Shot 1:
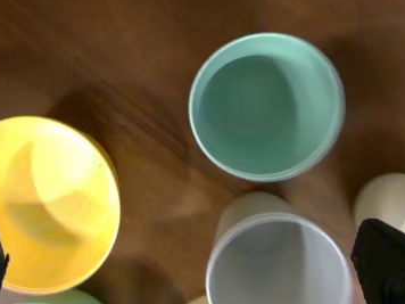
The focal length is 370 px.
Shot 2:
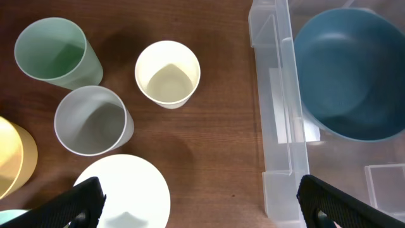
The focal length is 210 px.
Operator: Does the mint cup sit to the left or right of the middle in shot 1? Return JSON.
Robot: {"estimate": "right"}
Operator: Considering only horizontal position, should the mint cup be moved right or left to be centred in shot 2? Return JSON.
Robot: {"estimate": "right"}
